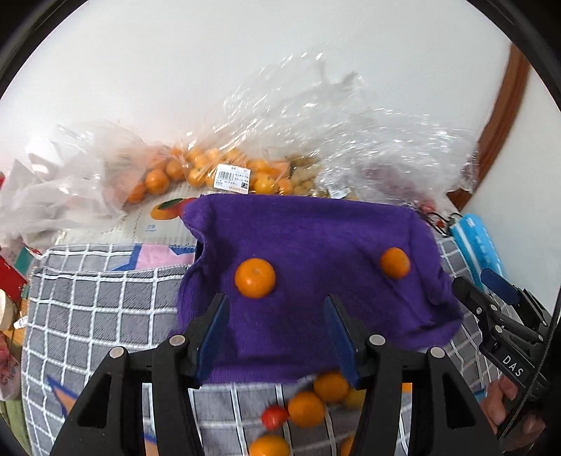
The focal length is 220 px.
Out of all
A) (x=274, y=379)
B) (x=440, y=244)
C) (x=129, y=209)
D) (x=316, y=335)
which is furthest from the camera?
(x=440, y=244)

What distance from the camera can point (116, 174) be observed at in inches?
7.26

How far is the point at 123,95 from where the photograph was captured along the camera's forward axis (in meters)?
0.230

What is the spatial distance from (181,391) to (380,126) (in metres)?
0.329

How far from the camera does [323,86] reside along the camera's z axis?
24.1cm

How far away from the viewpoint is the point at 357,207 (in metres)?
0.294

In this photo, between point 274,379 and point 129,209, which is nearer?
point 274,379

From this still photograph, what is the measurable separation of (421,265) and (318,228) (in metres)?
0.169

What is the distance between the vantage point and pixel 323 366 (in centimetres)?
16.0

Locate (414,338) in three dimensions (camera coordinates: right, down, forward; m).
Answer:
(0.149, 0.102, 0.181)

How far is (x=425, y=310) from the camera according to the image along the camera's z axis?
0.765 feet

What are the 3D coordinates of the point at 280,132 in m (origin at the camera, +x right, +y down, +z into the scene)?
(0.006, -0.161, 0.284)

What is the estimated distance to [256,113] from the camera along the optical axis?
25.8cm

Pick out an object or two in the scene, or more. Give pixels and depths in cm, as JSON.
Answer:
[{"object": "small red fruit", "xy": [274, 417], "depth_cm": 13.9}, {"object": "purple towel", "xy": [316, 239], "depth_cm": 28.2}, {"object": "grey checked cloth", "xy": [105, 298], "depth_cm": 18.8}]

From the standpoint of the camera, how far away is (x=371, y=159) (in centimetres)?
27.1

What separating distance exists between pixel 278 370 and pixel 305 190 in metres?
0.238

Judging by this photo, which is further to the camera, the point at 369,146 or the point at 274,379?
the point at 369,146

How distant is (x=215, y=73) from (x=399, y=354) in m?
0.384
